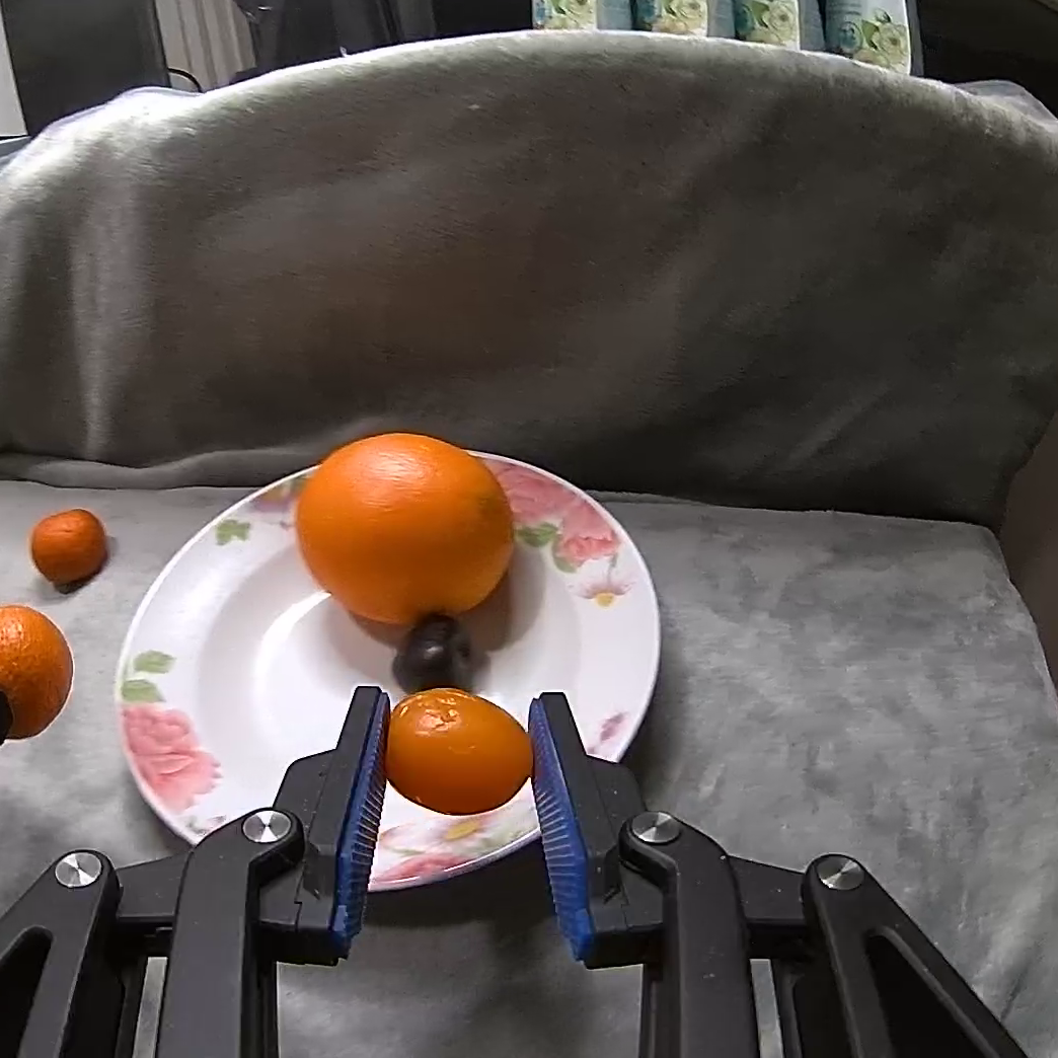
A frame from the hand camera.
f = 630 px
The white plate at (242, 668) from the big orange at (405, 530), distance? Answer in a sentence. That's roughly 3.2 in.
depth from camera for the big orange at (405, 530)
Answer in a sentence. The depth is 7.3 in.
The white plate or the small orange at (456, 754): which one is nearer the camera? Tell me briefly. Going with the small orange.
